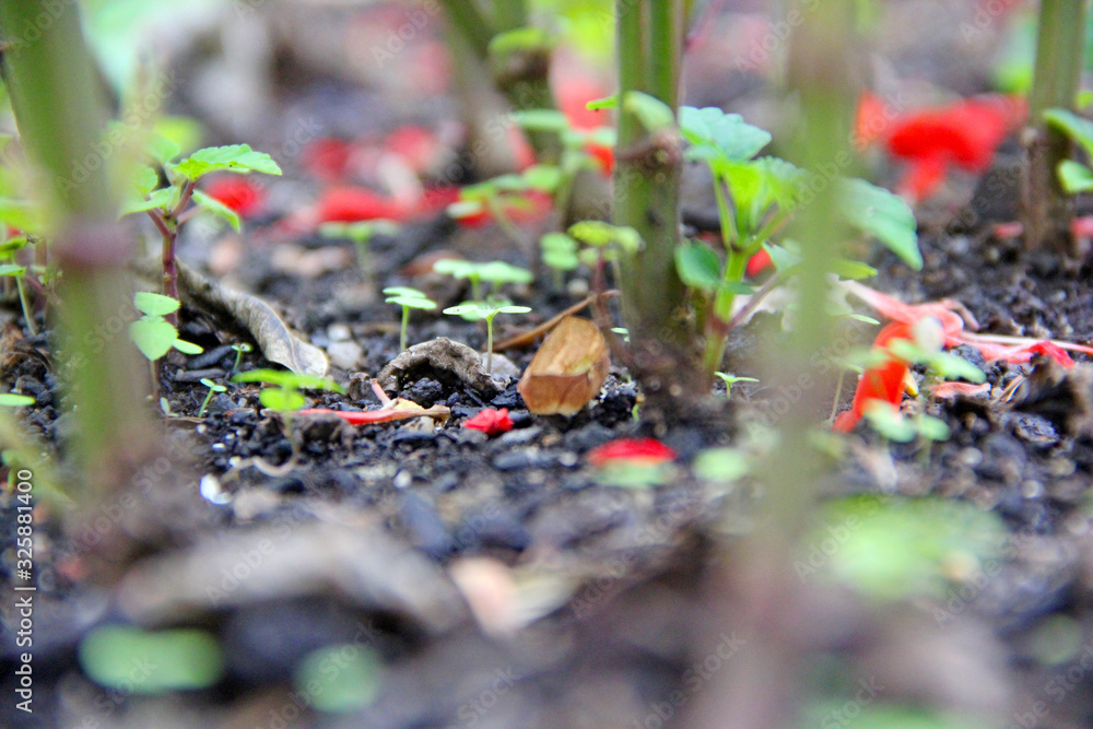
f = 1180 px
How long is the red blurred flower at (940, 137) from one end to the other?
a) 49 mm b) 70 mm
Answer:
a) 49 mm
depth from camera for the curled dry leaf at (255, 322)
a) 166 mm b) 234 mm c) 330 mm d) 465 mm
Answer:
b) 234 mm
Check which of the red petal on soil at (879, 376) and the red blurred flower at (940, 137) is farther from the camera.
a) the red blurred flower b) the red petal on soil
Answer:
a) the red blurred flower
